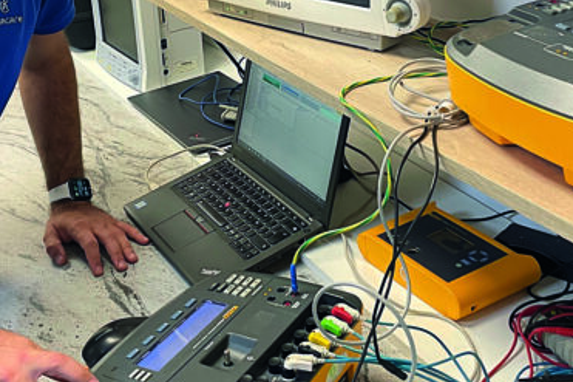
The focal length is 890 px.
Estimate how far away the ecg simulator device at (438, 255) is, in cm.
124.3
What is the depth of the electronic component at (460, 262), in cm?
124.3
